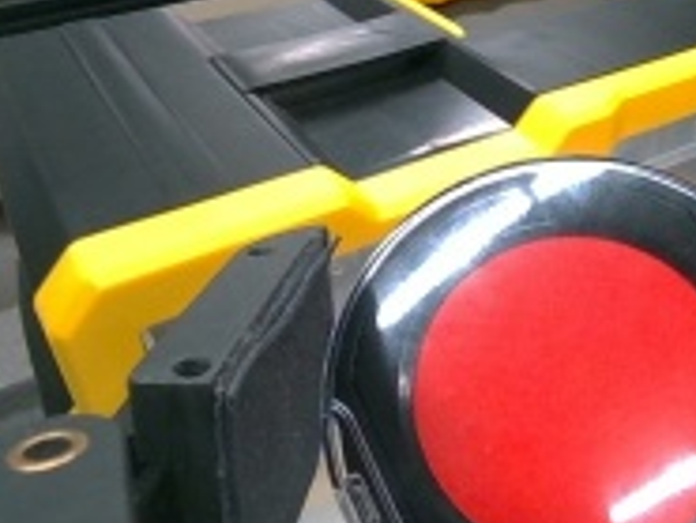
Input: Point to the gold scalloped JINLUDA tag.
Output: I can't spot any gold scalloped JINLUDA tag.
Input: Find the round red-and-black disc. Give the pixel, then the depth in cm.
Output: (581, 408), 8.0 cm
